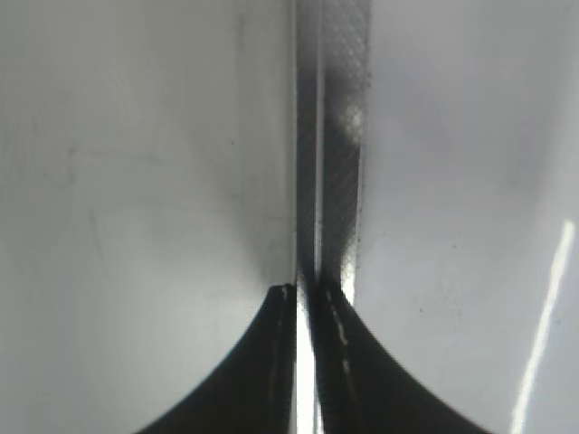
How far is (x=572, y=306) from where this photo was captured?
12.9 cm

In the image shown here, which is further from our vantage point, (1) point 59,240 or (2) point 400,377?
(1) point 59,240

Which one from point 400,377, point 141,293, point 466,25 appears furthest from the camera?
point 141,293

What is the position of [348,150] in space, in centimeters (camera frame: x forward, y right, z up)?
(10.8, 1.4, 1.3)

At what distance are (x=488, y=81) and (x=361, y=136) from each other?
3.1 centimetres

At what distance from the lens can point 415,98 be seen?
105 mm

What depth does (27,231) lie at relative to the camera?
0.384 feet

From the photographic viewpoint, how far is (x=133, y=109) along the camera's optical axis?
0.345 ft

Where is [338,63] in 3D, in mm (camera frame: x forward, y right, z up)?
(100, 11, 31)

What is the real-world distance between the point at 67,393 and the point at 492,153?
0.142m

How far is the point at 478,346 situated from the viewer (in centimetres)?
13.3

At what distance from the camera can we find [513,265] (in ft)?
0.408

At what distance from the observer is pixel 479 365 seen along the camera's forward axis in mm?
136

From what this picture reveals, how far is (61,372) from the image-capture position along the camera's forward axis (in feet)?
0.445

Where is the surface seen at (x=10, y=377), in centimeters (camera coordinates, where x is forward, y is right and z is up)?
(13.5, -8.4, -5.3)

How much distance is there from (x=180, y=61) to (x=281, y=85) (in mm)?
23

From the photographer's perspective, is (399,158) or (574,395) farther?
(574,395)

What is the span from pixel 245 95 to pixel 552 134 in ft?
0.248

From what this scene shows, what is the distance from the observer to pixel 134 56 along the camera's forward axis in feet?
0.329

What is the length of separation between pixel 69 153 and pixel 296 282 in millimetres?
66

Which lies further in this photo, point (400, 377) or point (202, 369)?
point (202, 369)

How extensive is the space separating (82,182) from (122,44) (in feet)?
0.117

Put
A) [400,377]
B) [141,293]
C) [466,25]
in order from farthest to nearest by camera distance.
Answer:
[141,293] > [466,25] > [400,377]
